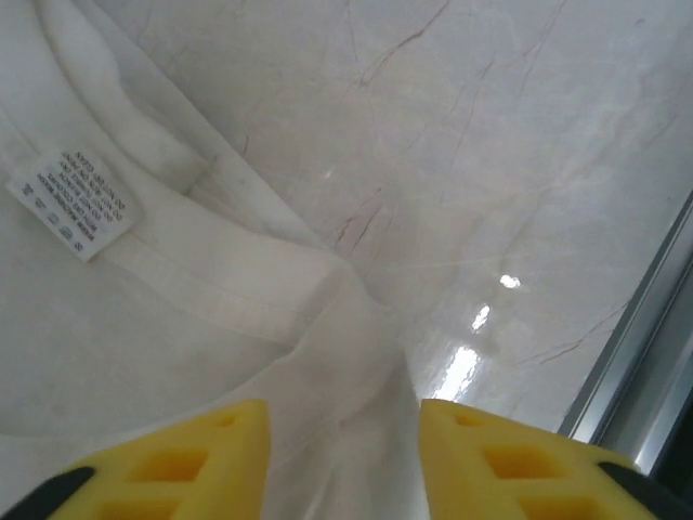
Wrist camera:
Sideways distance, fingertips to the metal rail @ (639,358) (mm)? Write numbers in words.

One hundred four millimetres to the right.

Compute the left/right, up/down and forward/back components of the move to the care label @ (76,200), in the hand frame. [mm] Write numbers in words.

Eighty-seven millimetres to the left, twenty-nine millimetres up, sixty-five millimetres forward.

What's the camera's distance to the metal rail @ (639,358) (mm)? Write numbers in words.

One hundred forty-eight millimetres.

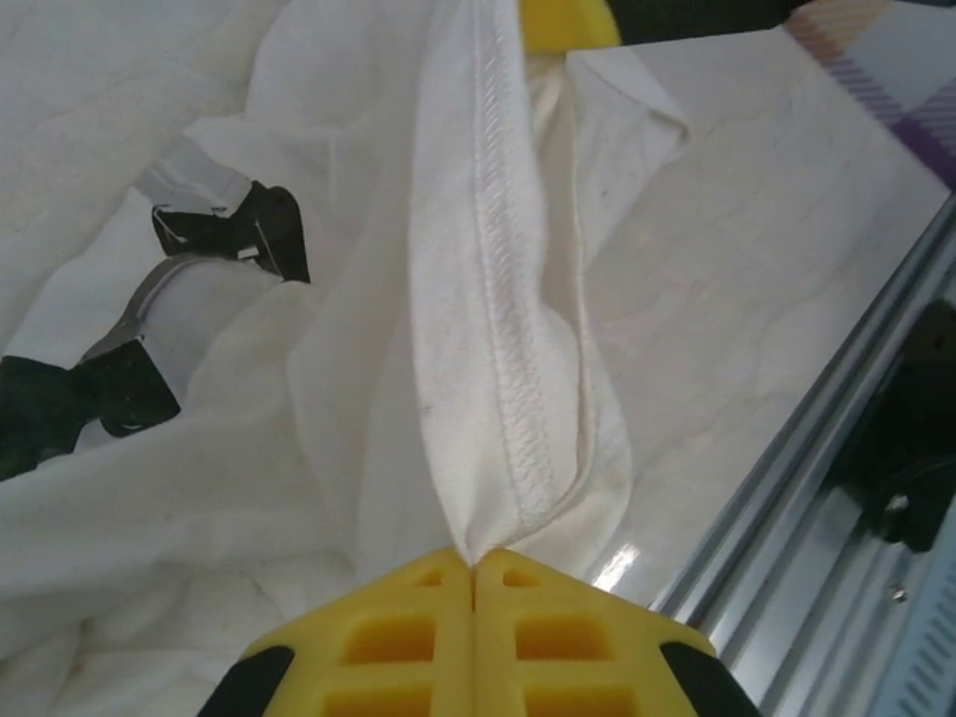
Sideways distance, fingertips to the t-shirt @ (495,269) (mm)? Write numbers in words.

Four millimetres to the right.

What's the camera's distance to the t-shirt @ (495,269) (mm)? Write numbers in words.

One hundred millimetres.

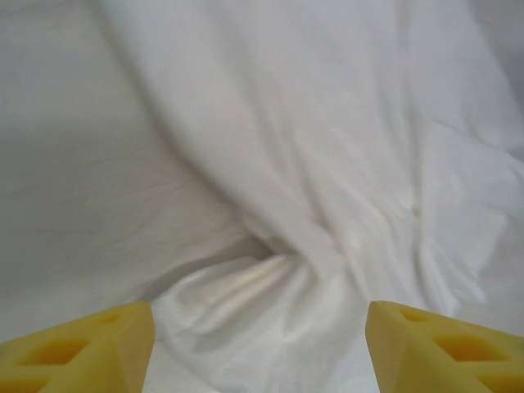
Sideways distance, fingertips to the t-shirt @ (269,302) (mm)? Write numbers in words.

Eight millimetres to the right.

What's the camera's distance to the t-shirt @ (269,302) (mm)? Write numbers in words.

Two hundred twelve millimetres.

